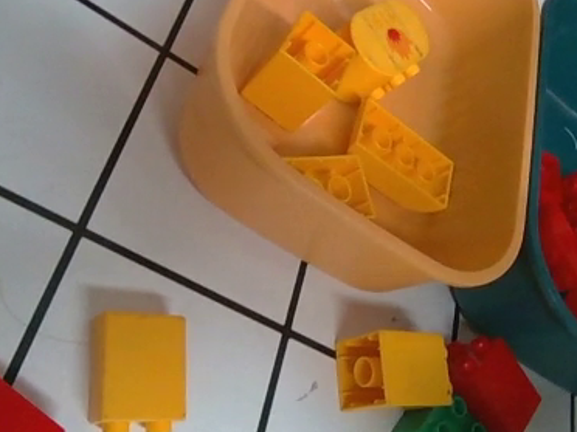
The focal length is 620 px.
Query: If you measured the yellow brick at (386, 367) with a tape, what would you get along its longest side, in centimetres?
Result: 5cm
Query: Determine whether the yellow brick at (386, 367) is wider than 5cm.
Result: no
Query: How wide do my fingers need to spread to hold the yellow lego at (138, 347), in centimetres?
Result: 3cm
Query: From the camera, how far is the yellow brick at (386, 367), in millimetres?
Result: 255mm
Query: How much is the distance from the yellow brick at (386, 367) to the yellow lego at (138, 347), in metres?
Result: 0.10m
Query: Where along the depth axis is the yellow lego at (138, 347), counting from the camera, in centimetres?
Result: 22cm
